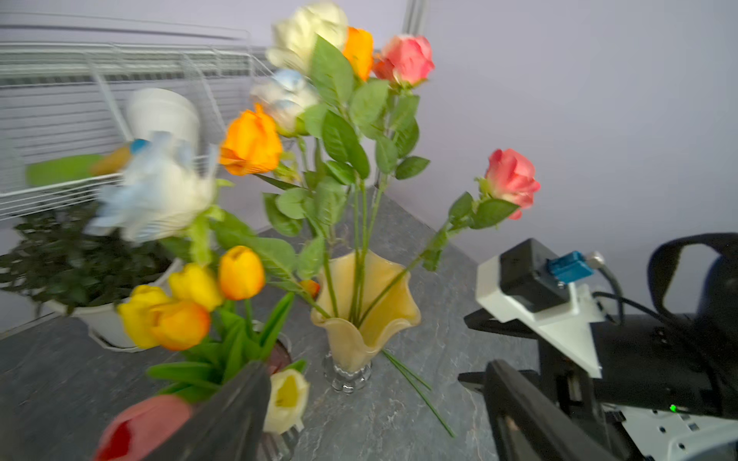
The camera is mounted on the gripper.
the spot at (367,102) camera depth - 282 mm
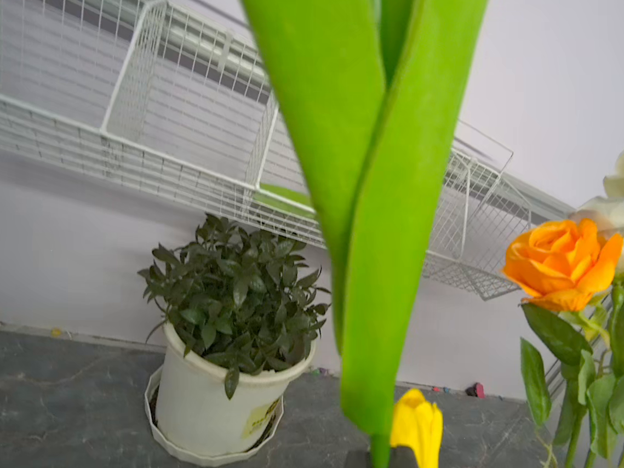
the spot at (121,294) camera depth - 531 mm
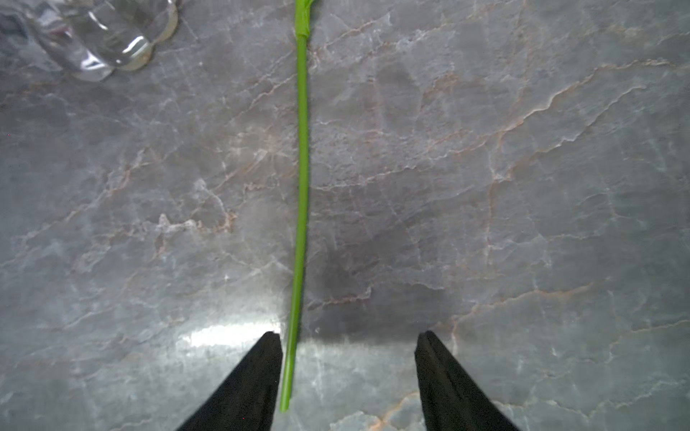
the spot at (535,66) camera depth - 129 mm
